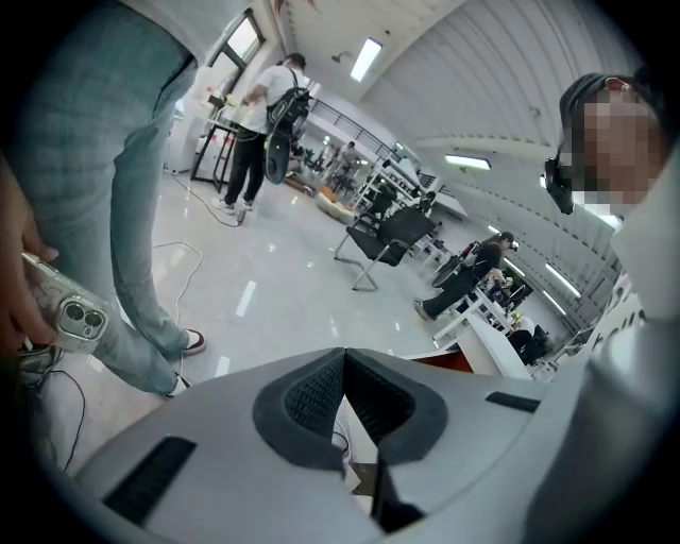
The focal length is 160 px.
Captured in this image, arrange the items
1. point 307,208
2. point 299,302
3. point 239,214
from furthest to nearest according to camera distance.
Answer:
point 307,208 → point 239,214 → point 299,302

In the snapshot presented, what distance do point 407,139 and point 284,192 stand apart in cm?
378.2

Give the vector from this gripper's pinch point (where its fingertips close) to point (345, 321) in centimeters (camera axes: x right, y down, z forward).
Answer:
(1.5, 35.1, 111.7)

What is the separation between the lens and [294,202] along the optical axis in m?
2.759

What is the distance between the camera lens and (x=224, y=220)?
1287 millimetres

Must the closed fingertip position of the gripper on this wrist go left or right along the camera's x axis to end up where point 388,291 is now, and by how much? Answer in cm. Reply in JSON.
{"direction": "right", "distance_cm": 59.2}

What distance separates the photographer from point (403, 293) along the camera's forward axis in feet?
7.526

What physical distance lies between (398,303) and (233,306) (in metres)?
1.811

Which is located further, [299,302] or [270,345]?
[299,302]

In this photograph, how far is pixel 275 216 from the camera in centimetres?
193.3

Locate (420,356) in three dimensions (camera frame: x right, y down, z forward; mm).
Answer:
(241, 270, 438)

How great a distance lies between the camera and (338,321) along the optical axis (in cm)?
118.5

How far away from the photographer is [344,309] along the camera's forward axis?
1.325 metres

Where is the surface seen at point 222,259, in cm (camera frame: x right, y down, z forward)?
(-84.9, -7.2, 98.1)

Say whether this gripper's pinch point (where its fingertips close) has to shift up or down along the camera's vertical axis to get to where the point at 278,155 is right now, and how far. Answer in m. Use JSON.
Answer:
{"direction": "up", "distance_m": 1.139}

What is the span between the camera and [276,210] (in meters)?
2.074

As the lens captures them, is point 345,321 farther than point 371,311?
No

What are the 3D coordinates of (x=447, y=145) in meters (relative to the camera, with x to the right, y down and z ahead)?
(2.245, -2.684, 2.560)

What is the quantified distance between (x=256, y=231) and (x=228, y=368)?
1275 millimetres

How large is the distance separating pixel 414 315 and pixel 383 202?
3.049 metres

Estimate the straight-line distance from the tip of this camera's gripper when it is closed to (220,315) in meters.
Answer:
0.916

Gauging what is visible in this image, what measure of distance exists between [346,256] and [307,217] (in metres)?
1.006

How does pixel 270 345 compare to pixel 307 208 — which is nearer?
pixel 270 345

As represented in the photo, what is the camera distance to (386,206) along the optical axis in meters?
3.994

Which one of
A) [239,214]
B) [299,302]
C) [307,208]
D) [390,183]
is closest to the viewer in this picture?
[299,302]

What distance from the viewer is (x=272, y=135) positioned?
110.6cm

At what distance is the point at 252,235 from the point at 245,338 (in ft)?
3.304
